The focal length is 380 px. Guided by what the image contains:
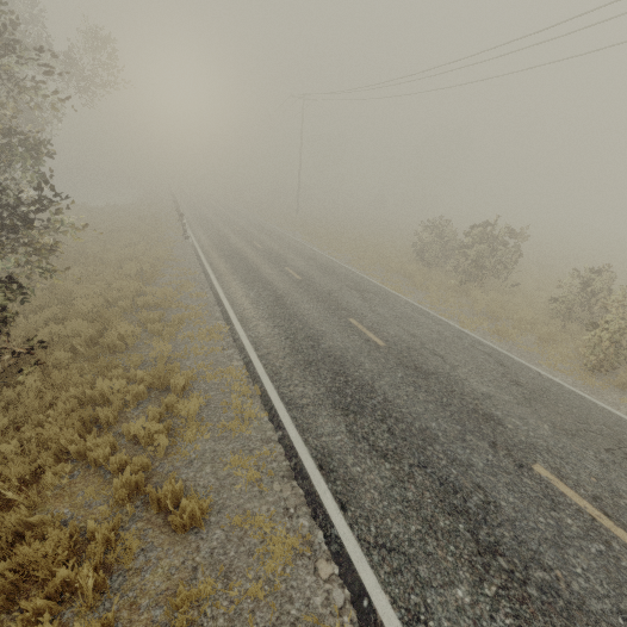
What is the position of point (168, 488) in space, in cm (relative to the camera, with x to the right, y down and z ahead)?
(-203, 247, 549)

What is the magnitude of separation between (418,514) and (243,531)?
2.50 m

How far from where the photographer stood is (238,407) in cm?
800

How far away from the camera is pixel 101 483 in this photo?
6.09 meters

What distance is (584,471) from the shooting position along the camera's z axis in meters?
6.25

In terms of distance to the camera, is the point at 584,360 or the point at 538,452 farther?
the point at 584,360

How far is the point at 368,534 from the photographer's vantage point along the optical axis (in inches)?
201

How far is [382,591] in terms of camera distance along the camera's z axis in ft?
14.4

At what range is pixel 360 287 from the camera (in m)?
16.7

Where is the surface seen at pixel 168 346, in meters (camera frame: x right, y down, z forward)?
(-3.47, 0.79, 9.45)

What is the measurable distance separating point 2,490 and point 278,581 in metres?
4.01

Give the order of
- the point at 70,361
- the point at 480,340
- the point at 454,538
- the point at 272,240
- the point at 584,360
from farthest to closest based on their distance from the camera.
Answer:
the point at 272,240
the point at 480,340
the point at 584,360
the point at 70,361
the point at 454,538

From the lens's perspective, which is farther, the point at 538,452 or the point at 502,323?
the point at 502,323

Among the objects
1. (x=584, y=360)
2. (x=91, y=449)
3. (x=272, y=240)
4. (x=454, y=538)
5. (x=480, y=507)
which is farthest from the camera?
(x=272, y=240)

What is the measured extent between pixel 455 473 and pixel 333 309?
8168 mm

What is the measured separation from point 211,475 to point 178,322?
22.6 ft

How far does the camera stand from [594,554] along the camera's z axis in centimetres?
476

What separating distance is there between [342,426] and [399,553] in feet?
8.89

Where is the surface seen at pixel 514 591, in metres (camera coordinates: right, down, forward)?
(2.40, 3.32, 4.33)

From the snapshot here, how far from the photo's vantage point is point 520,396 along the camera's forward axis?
857cm

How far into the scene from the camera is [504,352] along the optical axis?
11163mm
